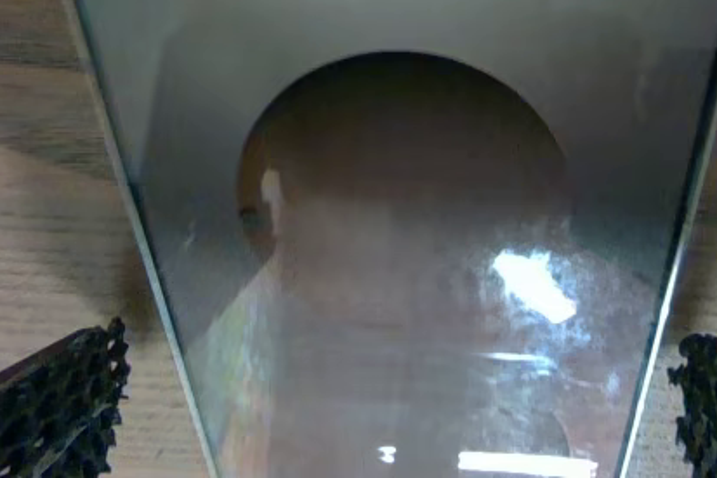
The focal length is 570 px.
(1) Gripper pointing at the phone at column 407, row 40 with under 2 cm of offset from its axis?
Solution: no
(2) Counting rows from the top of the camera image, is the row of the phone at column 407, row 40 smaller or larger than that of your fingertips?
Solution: smaller
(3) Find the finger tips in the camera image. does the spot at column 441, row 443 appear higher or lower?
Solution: lower
